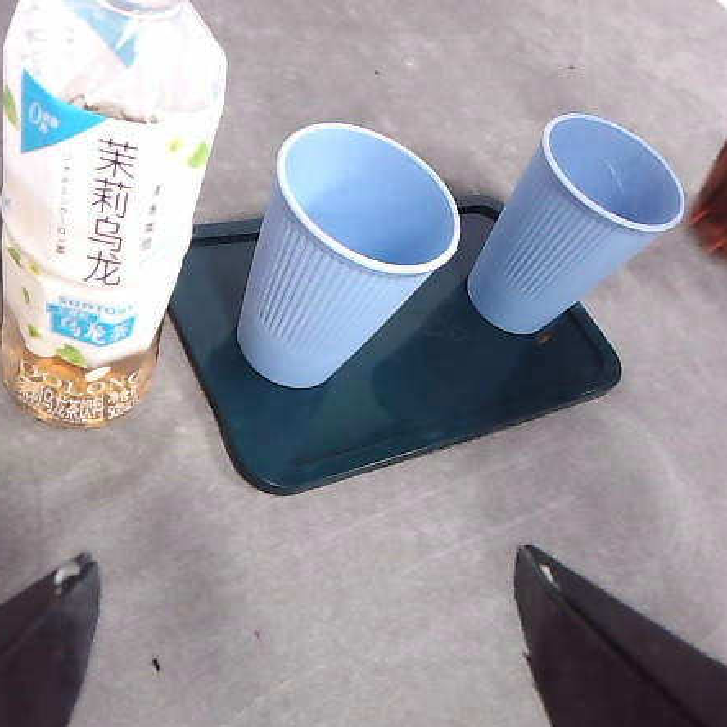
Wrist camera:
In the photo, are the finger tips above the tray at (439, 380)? no
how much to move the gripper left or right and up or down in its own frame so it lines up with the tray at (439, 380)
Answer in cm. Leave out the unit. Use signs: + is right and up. 7.1, -6.6
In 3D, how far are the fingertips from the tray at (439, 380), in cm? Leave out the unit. 29.8
